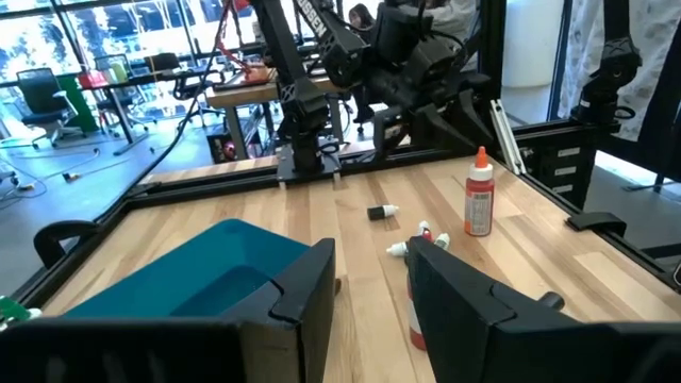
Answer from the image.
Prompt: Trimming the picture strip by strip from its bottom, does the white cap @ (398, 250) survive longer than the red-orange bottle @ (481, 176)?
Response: no

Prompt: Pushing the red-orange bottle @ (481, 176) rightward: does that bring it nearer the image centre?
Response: no

